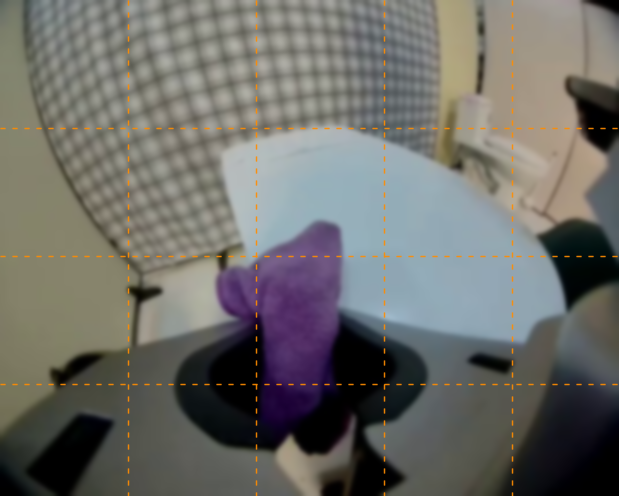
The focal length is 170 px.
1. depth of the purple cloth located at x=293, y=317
About 79mm
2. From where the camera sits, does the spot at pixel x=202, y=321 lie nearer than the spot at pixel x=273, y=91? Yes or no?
No
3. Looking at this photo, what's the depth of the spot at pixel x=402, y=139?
About 807mm
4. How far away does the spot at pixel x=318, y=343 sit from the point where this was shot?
About 78mm
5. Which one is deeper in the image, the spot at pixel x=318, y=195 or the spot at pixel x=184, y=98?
The spot at pixel x=184, y=98
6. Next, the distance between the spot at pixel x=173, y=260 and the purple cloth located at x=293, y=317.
About 905mm
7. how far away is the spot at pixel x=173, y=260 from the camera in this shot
About 710mm
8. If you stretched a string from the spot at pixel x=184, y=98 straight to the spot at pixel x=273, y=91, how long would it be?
About 292mm
